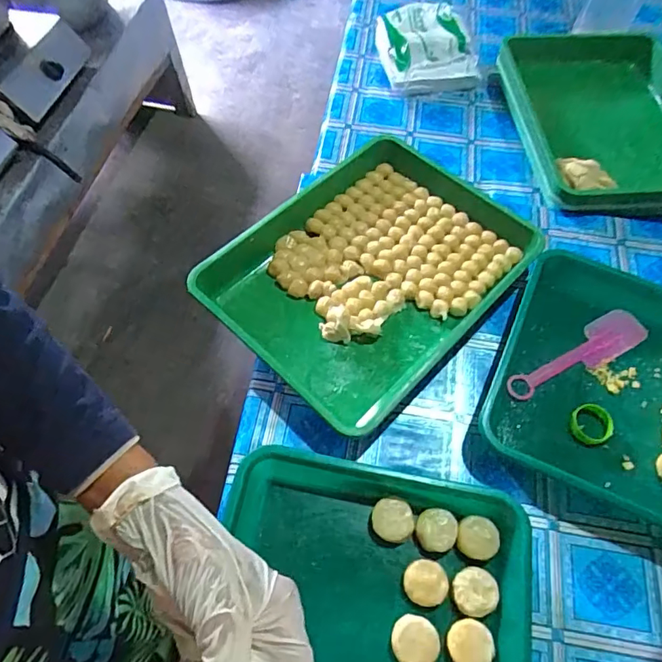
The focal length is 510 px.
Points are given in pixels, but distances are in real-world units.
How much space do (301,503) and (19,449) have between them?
0.890ft

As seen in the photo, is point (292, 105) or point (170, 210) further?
point (292, 105)

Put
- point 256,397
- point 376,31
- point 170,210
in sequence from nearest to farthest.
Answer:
point 256,397, point 376,31, point 170,210

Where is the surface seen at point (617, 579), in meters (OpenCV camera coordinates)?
(0.273, 0.237, 0.482)

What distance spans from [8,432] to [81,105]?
4.310 ft

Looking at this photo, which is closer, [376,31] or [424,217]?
[424,217]

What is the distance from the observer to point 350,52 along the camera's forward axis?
88.4 centimetres

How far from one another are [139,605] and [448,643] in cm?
34.7

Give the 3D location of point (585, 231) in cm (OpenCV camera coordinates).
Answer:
(33.8, -13.2, 67.1)

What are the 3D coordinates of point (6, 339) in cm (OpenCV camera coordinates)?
(-20.5, 0.5, 32.0)

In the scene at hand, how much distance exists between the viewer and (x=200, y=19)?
204.3cm

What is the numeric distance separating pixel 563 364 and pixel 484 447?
0.452 feet

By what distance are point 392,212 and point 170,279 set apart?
1006mm

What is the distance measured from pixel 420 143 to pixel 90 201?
3.970 feet

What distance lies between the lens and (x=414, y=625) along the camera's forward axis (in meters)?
0.442

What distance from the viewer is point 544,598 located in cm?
47.2

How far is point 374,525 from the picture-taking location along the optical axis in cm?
48.2

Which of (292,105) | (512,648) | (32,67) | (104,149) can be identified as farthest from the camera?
(292,105)

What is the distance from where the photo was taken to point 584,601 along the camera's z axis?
473mm

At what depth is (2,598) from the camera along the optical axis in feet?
1.074

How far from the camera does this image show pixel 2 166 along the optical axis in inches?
43.01

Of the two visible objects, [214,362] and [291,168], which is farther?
[291,168]

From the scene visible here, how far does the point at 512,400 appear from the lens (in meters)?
0.561
